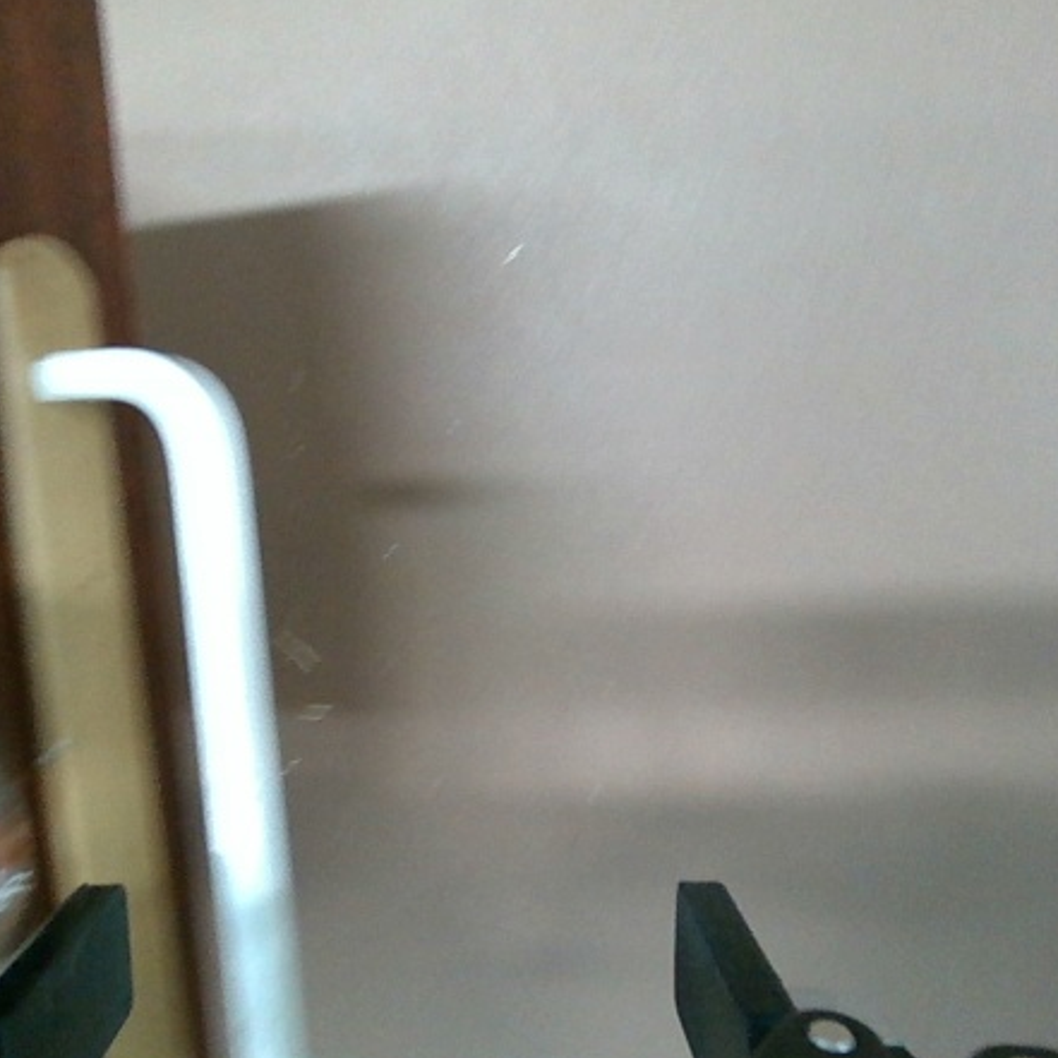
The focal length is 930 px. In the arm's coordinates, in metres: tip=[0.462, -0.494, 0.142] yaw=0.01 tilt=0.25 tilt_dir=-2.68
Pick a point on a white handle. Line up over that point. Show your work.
White handle: pixel (231, 699)
Spot straight below the gripper: (535, 664)
Gap right in the image ≈ -0.033 m
Gap up in the image ≈ 0.037 m, after correcting for the viewing angle (in raw pixels, the point is below the landing spot)
Image right, in the arm's axes = (cos(yaw), sin(yaw)) = (cos(0.01), sin(0.01)) = (1.000, 0.010)
Image up, in the arm's axes = (-sin(yaw), cos(yaw)) = (-0.010, 1.000)
Move = gap right * image right + gap up * image up = -0.033 * (1.000, 0.010) + 0.037 * (-0.010, 1.000) = (-0.033, 0.037) m
Target = tip + move = (0.462, -0.494) + (-0.033, 0.037) = (0.429, -0.457) m
Length of the move = sqrt((-0.033)^2 + 0.037^2) = 0.050 m
Lined up already (within 0.02 m)? 0.050 >= 0.02, so no
